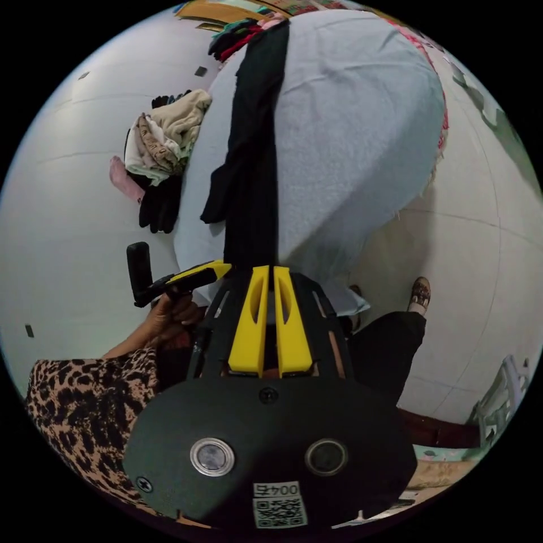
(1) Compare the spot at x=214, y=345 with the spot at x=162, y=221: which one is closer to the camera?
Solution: the spot at x=214, y=345
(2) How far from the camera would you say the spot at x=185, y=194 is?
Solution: 61.5cm
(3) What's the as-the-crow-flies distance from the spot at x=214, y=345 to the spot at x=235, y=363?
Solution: 1.3cm
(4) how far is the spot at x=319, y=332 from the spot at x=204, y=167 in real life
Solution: 57.9cm
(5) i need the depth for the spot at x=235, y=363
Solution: 5.9cm
